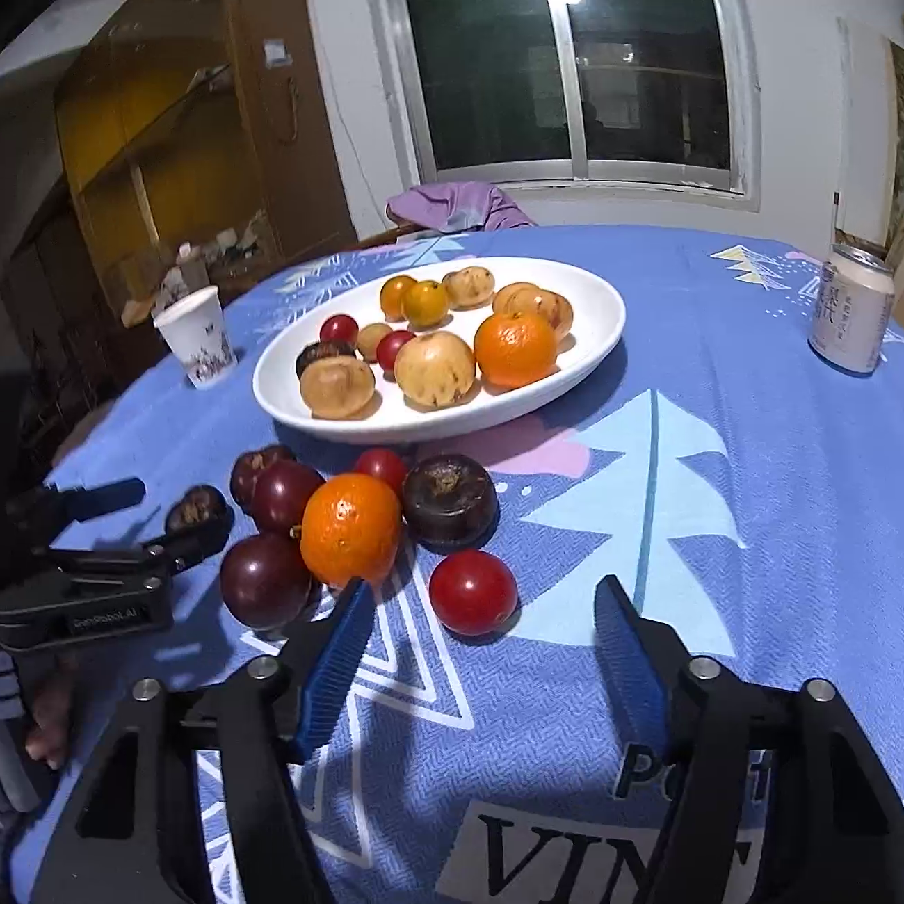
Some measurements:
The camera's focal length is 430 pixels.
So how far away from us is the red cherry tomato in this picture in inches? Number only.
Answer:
5.4
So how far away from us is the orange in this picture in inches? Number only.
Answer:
5.7
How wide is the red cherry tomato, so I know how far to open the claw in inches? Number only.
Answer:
1.2
